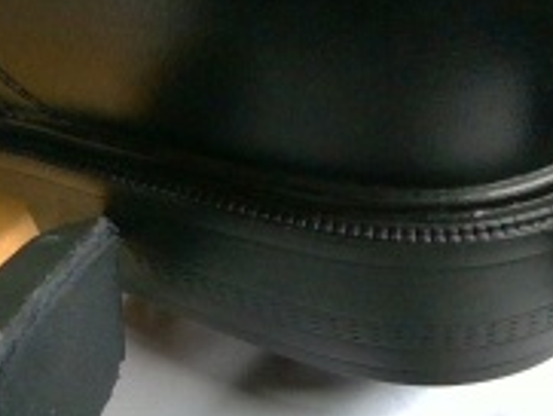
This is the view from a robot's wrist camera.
Prompt: From the camera, how far is the point at (337, 286)? Reply in plain English.
Response: Approximately 3.1 inches.

Prompt: Estimate how far from the lens the point at (218, 35) is. Reply in plain English.
Response: Its depth is about 3.0 inches.

Prompt: Find the depth of the point at (386, 130). Reply in plain English.
Response: Around 2.7 inches.

Prompt: What's the camera's distance to the point at (77, 194)? Reply in plain English.
Response: Roughly 3.7 inches.

Prompt: For this image, is the point at (139, 237) less than 1 inch away from the camera? (yes/no)
Response: no

Prompt: Please verify whether the lens is less than 8 inches from the point at (62, 261). (yes/no)
Response: yes

Prompt: How far from the point at (77, 194) is the point at (139, 237)? Reply in plain English.
Response: I'd say 0.4 inches.

